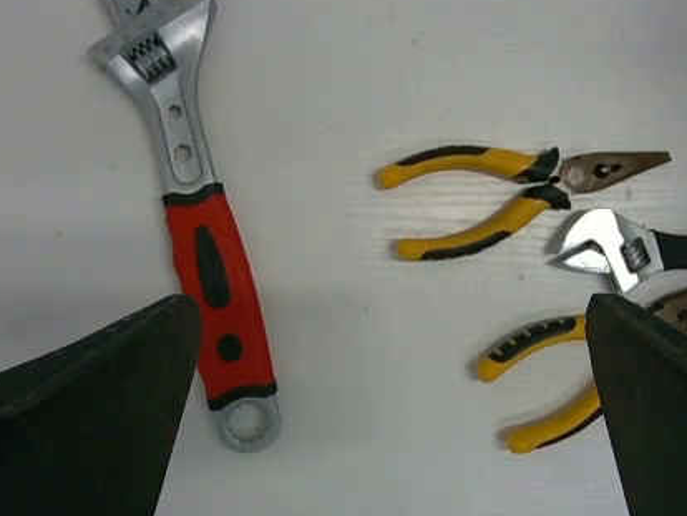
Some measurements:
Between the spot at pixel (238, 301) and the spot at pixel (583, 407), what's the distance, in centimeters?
18.8

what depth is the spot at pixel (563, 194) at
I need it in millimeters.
333

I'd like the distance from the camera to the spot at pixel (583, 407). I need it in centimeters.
33.6

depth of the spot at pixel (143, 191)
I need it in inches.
13.0

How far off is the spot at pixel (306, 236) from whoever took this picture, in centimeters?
33.4

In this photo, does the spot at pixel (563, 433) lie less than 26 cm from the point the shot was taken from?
no

